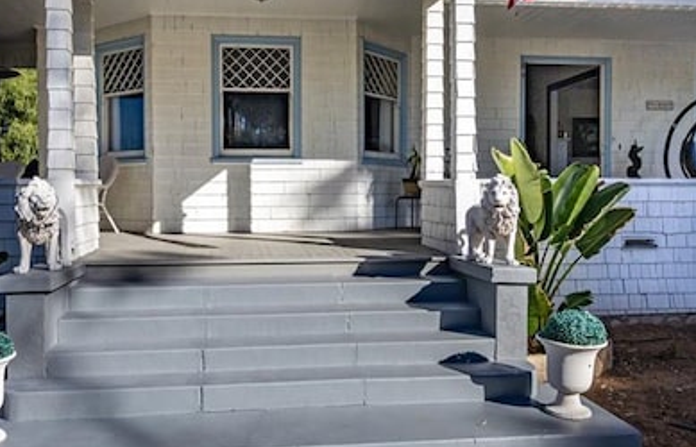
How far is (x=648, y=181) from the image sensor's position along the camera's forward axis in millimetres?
6853

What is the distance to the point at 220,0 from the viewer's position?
6655 millimetres

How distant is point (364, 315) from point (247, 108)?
386cm

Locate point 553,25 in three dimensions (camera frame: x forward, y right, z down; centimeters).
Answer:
(818, 259, -254)

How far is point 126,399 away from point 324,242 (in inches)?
120

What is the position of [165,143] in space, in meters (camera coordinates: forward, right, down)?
(7.17, -2.20, -0.95)

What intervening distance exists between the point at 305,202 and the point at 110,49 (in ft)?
10.4

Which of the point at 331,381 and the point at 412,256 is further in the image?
the point at 412,256

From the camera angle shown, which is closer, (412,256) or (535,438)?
(535,438)

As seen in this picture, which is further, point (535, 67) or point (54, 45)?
point (535, 67)

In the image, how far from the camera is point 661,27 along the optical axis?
332 inches

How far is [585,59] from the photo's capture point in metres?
9.07

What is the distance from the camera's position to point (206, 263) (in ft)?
15.5

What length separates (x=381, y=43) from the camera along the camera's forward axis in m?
8.00

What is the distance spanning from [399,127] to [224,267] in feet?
14.4

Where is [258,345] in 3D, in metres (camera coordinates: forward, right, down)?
(4.01, -0.59, 0.79)

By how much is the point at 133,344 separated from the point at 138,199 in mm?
3678

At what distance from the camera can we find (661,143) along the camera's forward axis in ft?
31.0

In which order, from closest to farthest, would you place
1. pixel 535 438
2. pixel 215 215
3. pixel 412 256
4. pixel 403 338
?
pixel 535 438 < pixel 403 338 < pixel 412 256 < pixel 215 215

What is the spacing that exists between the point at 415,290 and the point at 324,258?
2.50ft

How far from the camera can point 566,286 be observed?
6.58 m

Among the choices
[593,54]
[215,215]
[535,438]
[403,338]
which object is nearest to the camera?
[535,438]

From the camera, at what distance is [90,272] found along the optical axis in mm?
4541
